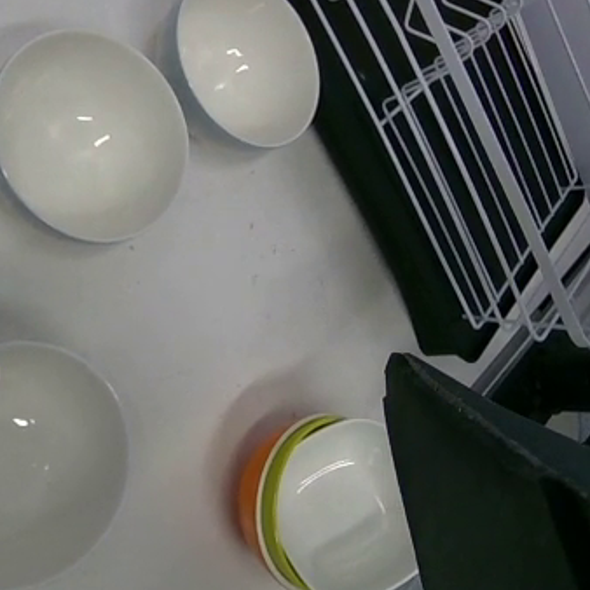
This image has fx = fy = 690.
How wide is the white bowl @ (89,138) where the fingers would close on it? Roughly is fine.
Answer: ~11 centimetres
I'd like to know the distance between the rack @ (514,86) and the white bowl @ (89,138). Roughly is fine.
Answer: ~45 centimetres
